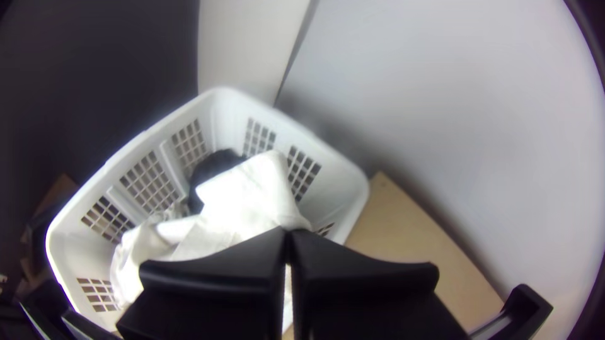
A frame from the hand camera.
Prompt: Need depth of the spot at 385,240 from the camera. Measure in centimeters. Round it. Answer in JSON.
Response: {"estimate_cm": 38}

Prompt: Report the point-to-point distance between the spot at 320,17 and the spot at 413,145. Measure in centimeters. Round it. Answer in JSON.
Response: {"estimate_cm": 47}

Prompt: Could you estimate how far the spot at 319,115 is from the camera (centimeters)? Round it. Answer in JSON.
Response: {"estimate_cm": 74}

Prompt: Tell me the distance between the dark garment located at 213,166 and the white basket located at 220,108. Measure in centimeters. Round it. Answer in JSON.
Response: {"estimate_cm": 15}

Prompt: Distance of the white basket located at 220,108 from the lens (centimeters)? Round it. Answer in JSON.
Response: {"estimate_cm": 48}

